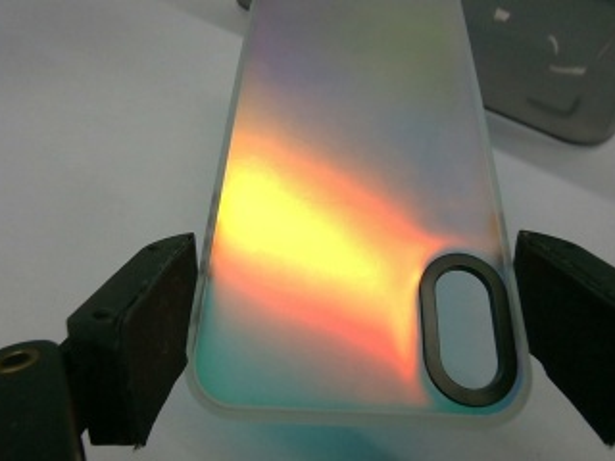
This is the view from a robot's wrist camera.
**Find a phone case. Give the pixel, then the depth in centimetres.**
(354,193), 11 centimetres

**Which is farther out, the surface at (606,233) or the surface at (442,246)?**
the surface at (606,233)

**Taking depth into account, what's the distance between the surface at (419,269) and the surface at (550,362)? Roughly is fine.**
3 centimetres

